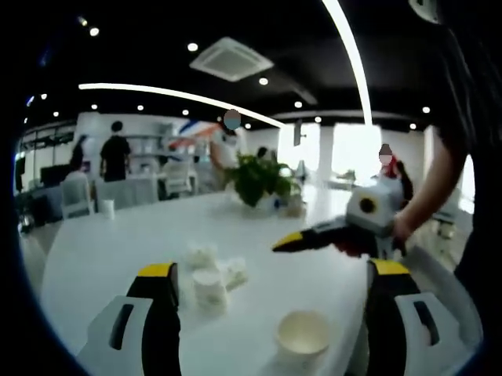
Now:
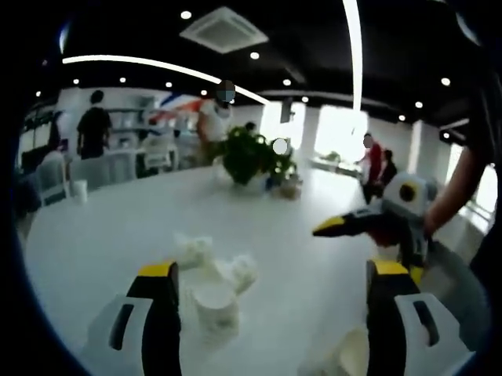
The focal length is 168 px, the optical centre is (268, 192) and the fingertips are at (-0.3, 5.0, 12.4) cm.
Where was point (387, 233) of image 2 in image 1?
[354, 244]
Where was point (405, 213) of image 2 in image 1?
[368, 224]
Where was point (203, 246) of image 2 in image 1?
[209, 251]
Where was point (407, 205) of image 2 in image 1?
[369, 217]
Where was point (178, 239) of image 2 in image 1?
[189, 249]
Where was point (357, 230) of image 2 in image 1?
[321, 244]
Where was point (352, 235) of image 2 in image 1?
[316, 249]
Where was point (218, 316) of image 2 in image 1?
[208, 293]
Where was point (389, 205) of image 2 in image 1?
[351, 218]
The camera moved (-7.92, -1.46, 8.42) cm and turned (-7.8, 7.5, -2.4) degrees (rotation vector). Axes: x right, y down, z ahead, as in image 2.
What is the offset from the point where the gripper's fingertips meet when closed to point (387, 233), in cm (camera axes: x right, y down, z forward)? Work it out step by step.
Same point in image 1: (354, 244)
Lens distortion: too large to triangulate
Depth by eye ≈ 21.1 cm
Right of the camera ≈ 18.8 cm
Down from the camera ≈ 6.4 cm
Offset = (right, down, depth) - fingertips = (18.8, 6.4, 21.1) - (-0.3, 5.0, 12.4) = (19.1, 1.4, 8.7) cm
Would closing now pinch that exact spot? no
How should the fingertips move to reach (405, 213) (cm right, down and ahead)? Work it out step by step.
Same point in image 1: (368, 224)
Lens distortion: too large to triangulate
Depth by eye ≈ 17.8 cm
Right of the camera ≈ 19.7 cm
Down from the camera ≈ 3.0 cm
Offset = (right, down, depth) - fingertips = (19.7, 3.0, 17.8) - (-0.3, 5.0, 12.4) = (20.0, -2.0, 5.4) cm
Would closing now pinch that exact spot? no
